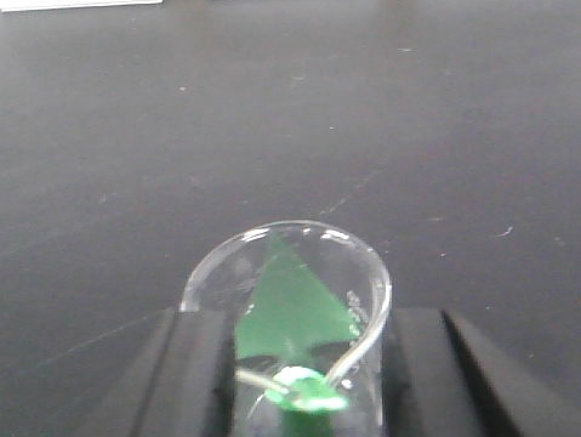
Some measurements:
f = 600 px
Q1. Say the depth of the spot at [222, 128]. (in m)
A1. Approx. 0.312 m

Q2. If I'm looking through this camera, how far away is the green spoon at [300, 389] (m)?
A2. Approx. 0.180 m

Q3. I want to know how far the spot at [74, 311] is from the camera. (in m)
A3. Approx. 0.227 m

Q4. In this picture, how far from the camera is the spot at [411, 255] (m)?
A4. Approx. 0.228 m

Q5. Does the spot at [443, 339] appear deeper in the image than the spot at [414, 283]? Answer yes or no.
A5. No

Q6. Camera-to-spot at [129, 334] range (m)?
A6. Approx. 0.216 m

